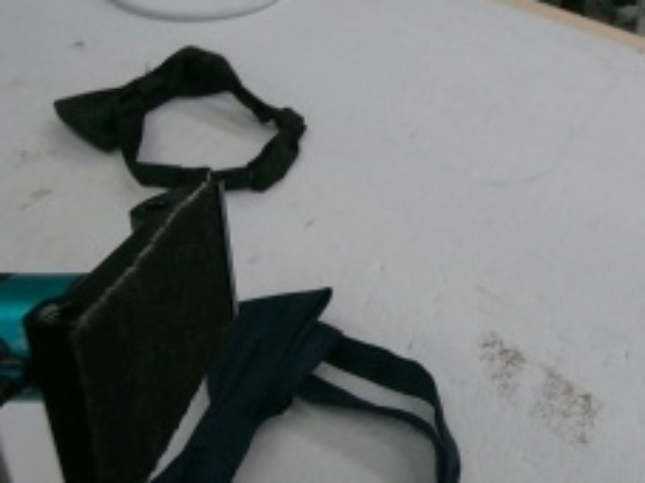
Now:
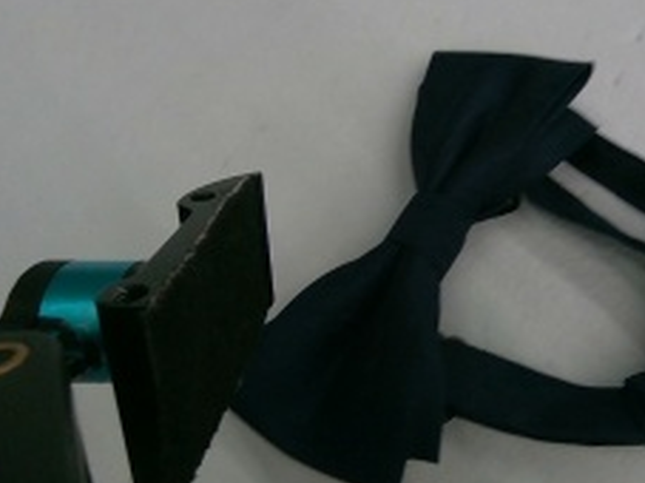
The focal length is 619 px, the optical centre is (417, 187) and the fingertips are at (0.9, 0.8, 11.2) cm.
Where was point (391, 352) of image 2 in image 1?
out of view
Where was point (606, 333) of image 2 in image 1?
out of view
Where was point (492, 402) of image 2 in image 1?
out of view
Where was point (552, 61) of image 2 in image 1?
[307, 291]
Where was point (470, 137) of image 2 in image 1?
[252, 361]
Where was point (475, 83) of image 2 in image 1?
[253, 319]
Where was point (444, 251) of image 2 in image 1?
[233, 450]
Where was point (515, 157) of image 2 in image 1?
[280, 364]
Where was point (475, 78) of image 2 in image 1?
[254, 315]
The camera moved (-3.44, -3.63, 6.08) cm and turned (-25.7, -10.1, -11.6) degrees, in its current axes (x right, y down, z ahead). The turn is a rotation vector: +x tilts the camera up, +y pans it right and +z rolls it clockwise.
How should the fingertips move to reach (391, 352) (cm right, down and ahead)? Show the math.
Same point in image 1: out of view, so can't triangulate
Depth by eye: about 14.2 cm
Right of the camera = (x - centre x) * depth / focal length = (391 - 417) * 14.2 / 619 = -0.6 cm
Down from the camera = (y - centre y) * depth / focal length = (352 - 187) * 14.2 / 619 = 3.8 cm
Offset = (right, down, depth) - fingertips = (-0.6, 3.8, 14.2) - (0.9, 0.8, 11.2) = (-1.5, 3.0, 3.0) cm
Between the fingers? no
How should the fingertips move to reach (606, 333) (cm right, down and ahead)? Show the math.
Same point in image 1: out of view, so can't triangulate
Depth by eye: about 16.3 cm
Right of the camera = (x - centre x) * depth / focal length = (606 - 417) * 16.3 / 619 = 5.0 cm
Down from the camera = (y - centre y) * depth / focal length = (333 - 187) * 16.3 / 619 = 3.8 cm
Offset = (right, down, depth) - fingertips = (5.0, 3.8, 16.3) - (0.9, 0.8, 11.2) = (4.1, 3.0, 5.1) cm
Between the fingers? no
